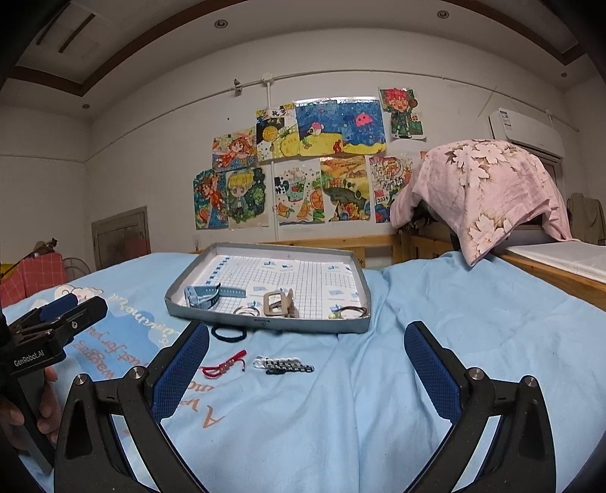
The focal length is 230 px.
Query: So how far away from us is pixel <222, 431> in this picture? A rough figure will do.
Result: Estimated at 145 millimetres.
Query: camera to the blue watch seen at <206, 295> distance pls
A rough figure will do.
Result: Depth: 395 millimetres.
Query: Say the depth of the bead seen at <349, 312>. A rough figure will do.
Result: That's 386 millimetres.
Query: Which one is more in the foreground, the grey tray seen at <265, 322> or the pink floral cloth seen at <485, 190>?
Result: The grey tray, it seems.
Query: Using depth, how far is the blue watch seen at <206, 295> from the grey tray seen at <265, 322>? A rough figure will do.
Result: I'd say 136 millimetres.
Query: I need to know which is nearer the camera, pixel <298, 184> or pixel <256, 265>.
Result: Pixel <256, 265>, by the look of it.
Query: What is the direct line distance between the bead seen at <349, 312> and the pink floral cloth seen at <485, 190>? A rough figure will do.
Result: Straight line: 438 millimetres.
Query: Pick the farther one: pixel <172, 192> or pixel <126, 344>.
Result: Pixel <172, 192>, I'd say.
